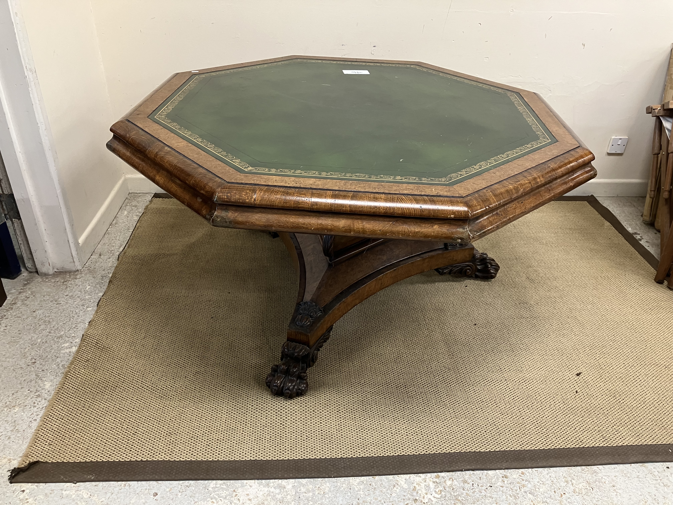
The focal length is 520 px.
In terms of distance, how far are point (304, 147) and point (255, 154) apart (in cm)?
14

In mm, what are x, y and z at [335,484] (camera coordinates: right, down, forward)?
(-3, 638, 1427)

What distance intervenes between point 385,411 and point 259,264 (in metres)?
0.95

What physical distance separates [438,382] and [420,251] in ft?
1.53

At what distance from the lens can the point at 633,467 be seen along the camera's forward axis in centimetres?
152

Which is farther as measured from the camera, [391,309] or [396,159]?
[391,309]

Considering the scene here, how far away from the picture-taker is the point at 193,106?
5.48 feet

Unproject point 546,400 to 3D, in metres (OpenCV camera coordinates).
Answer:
(0.69, 0.49, 1.71)

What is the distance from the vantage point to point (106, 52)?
2.49 m

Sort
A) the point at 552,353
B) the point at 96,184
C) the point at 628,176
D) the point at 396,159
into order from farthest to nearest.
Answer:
the point at 628,176
the point at 96,184
the point at 552,353
the point at 396,159

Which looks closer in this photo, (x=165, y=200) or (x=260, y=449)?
(x=260, y=449)

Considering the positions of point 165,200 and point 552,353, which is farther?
point 165,200

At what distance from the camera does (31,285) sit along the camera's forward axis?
2123 millimetres

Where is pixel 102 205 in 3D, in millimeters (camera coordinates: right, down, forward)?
(-1135, -230, 2523)

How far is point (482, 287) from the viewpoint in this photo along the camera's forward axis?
7.36ft

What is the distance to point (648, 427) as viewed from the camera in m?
1.63

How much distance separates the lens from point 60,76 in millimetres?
2100

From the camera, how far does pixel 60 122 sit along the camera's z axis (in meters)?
2.10

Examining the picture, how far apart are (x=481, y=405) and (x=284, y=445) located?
646mm

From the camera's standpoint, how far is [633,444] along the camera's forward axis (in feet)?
5.17

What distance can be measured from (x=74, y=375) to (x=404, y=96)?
1458mm

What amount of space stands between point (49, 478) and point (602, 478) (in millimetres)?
1533

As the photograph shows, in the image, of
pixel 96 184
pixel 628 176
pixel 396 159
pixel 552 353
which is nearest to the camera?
pixel 396 159
